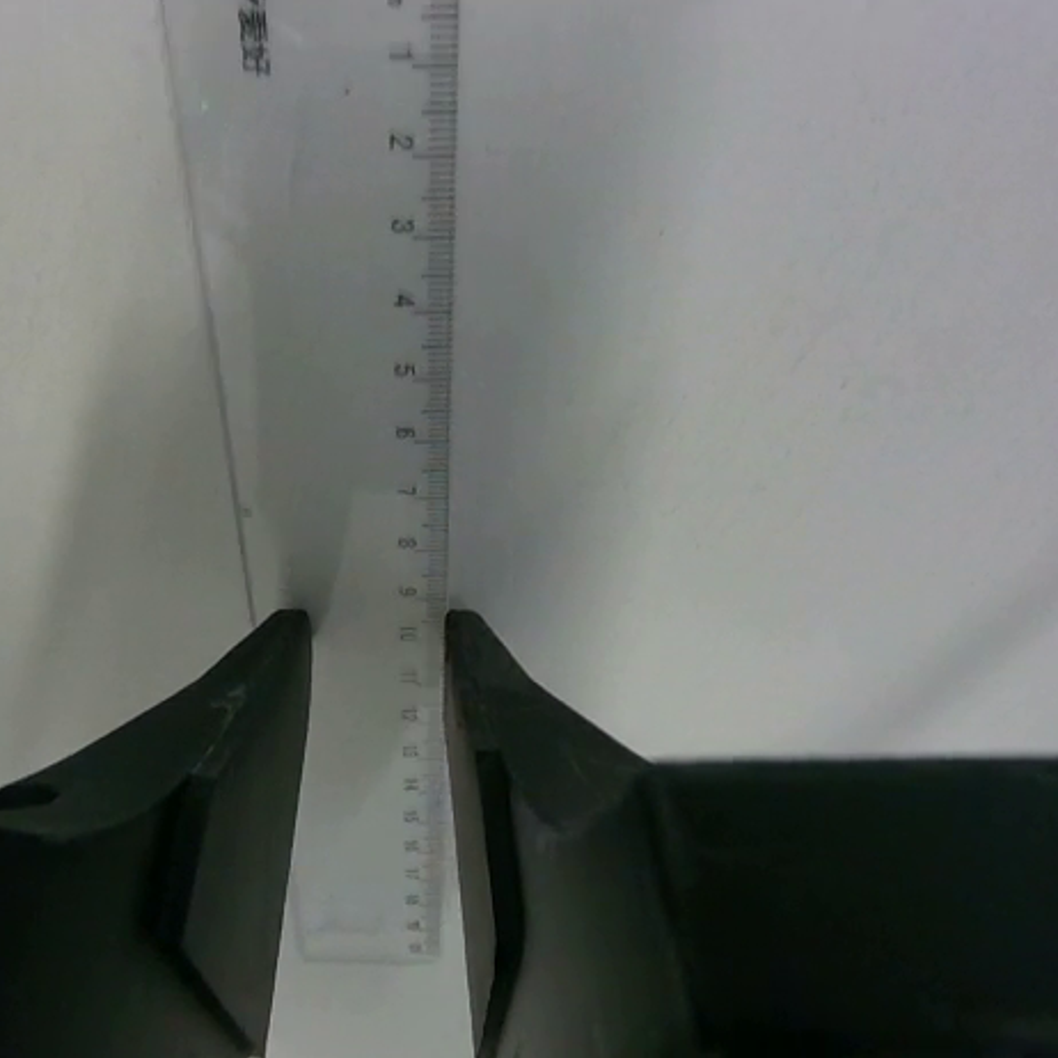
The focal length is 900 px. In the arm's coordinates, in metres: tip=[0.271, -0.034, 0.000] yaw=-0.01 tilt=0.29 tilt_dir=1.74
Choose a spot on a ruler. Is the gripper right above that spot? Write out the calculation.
Ruler: pixel (314, 76)
Where the gripper would land: (376, 618)
Offset right in the image ≈ -0.005 m
Offset up in the image ≈ 0.083 m
Image right, in the arm's axes = (cos(yaw), sin(yaw)) = (cos(-0.01), sin(-0.01)) = (1.000, -0.010)
Image up, in the arm's axes = (-sin(yaw), cos(yaw)) = (0.010, 1.000)
Move = offset right × image right + offset up × image up = -0.005 × (1.000, -0.010) + 0.083 × (0.010, 1.000) = (-0.004, 0.083) m
Goal = tip + move = (0.271, -0.034) + (-0.004, 0.083) = (0.267, 0.049) m
Length of the move = √((-0.004)² + 0.083²) = 0.083 m
Lined up (within 0.02 m)? 0.083 ≥ 0.02, so no
